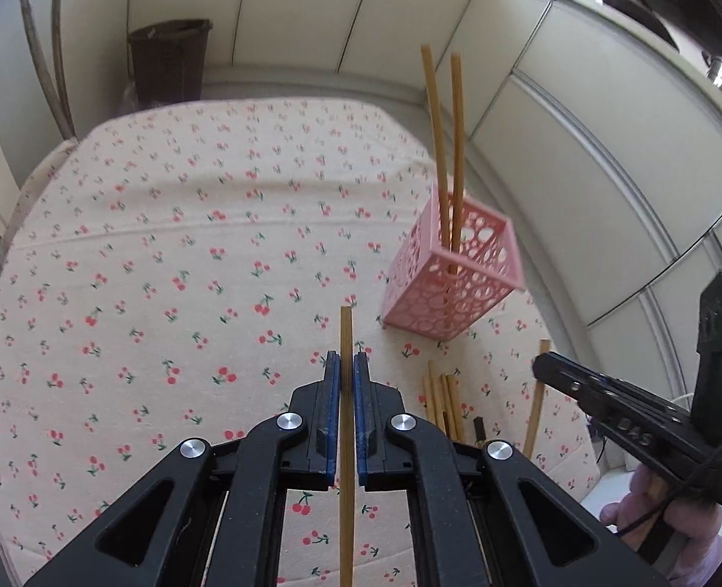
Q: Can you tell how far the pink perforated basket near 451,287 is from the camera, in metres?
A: Roughly 0.210 m from the viewpoint.
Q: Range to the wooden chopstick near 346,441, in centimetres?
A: About 12.0 cm.
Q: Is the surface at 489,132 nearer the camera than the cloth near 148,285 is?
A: nope
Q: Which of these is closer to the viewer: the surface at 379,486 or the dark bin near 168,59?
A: The surface at 379,486, by the look of it.
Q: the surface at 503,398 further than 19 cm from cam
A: yep
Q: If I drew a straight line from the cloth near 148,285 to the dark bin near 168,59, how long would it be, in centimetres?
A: I get 74.1 cm.
